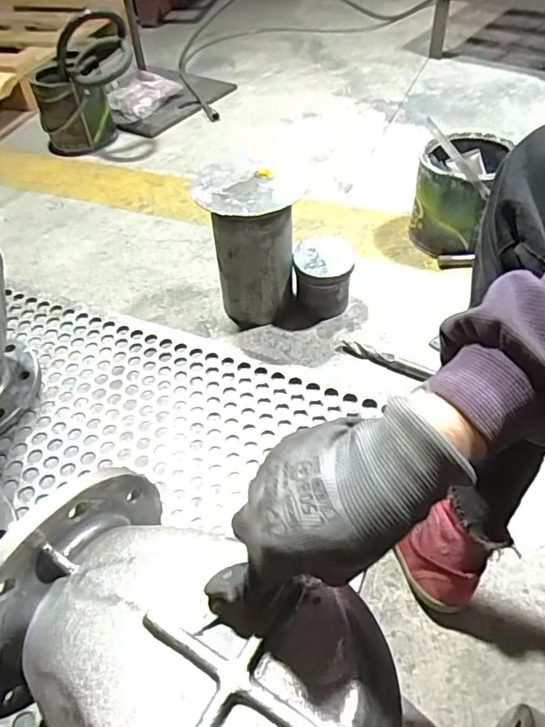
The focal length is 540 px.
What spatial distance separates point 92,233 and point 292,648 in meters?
0.897

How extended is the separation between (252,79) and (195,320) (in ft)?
3.133

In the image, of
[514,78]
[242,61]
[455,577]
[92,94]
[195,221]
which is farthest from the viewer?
[242,61]

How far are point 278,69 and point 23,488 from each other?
4.497 feet

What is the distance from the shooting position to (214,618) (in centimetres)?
33.5

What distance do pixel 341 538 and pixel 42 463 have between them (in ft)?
1.746

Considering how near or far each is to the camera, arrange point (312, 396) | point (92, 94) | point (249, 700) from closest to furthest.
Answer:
1. point (249, 700)
2. point (312, 396)
3. point (92, 94)

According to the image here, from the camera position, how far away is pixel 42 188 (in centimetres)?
116.0

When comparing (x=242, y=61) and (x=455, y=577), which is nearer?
(x=455, y=577)

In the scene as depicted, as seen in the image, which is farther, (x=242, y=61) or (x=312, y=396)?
(x=242, y=61)

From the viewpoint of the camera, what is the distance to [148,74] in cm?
136.0

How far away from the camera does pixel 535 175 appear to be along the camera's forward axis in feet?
1.228

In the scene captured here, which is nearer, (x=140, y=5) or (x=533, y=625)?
(x=533, y=625)

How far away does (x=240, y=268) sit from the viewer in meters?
0.771

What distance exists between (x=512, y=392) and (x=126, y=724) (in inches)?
10.90

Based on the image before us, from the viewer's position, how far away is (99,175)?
1.172 meters

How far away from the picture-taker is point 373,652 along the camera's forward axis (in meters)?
0.331

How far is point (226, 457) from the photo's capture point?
2.249 feet

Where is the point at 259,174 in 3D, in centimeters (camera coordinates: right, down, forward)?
(-1.7, -25.8, 73.0)

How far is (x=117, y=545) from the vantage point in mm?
399

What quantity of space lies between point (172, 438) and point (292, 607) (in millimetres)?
401

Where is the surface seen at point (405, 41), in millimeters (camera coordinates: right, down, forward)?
(397, -962, 1605)

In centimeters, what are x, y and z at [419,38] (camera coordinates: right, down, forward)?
(44.3, -98.5, 162.4)
